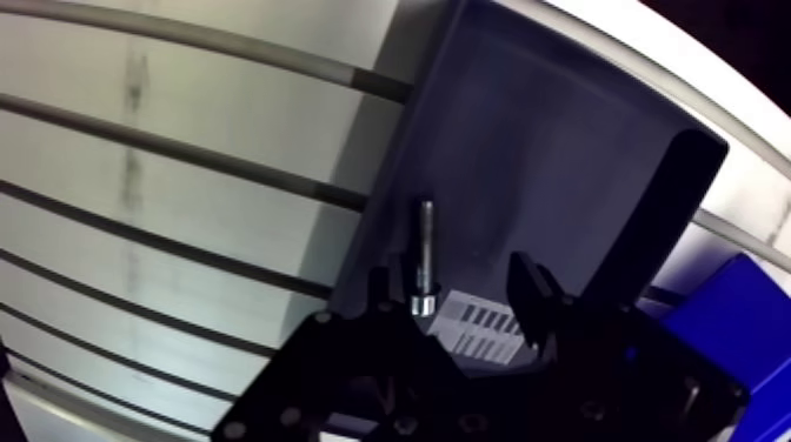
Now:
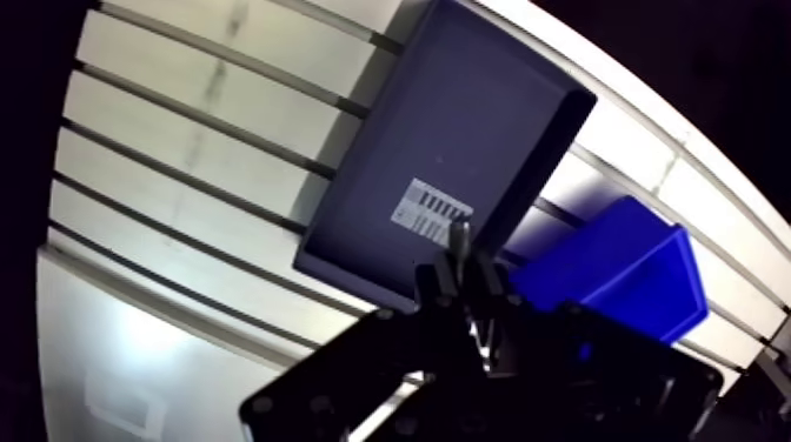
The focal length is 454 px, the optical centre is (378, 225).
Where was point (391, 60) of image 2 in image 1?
[394, 111]
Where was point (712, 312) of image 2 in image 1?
out of view
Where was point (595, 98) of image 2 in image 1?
[726, 144]
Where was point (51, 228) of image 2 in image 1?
[9, 355]
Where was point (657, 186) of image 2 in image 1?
[773, 233]
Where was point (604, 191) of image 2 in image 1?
[710, 252]
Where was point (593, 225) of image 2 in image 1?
[698, 299]
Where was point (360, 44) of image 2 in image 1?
[338, 90]
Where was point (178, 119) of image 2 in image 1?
[100, 235]
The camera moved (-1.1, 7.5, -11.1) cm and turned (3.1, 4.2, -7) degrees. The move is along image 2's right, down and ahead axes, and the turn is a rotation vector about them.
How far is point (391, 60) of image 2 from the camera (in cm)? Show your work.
Same point in image 1: (394, 111)
Lens distortion: too large to triangulate
Depth by eye ~ 28.6 cm
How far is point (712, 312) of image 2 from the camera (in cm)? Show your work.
Same point in image 1: out of view, so can't triangulate
Depth by eye ~ 38.1 cm
